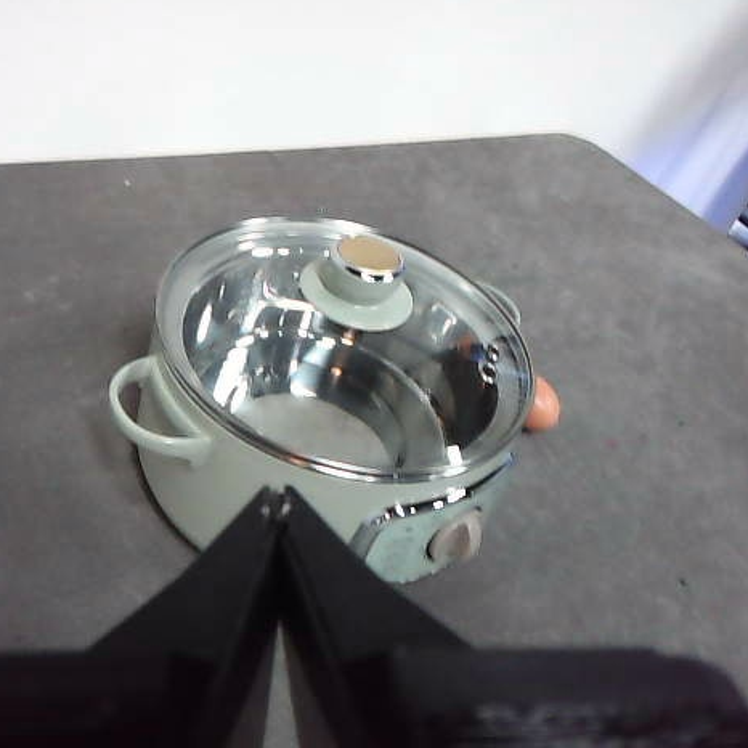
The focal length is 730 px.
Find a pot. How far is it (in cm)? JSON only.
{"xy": [329, 402], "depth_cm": 56.9}
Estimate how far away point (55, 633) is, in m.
0.423
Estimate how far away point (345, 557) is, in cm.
10.1
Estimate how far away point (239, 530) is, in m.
0.110
